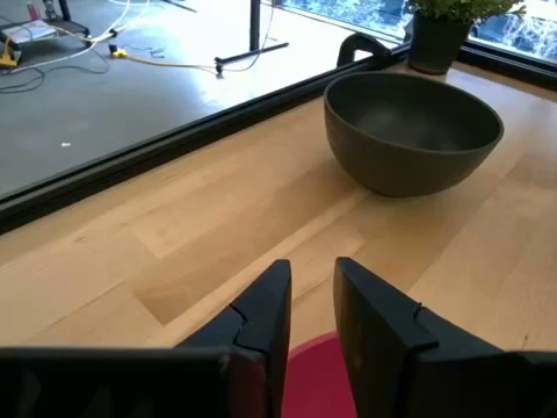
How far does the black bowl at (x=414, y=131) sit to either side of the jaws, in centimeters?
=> That's 13.1 cm right.
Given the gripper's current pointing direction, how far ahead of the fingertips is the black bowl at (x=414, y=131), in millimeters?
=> About 298 mm.
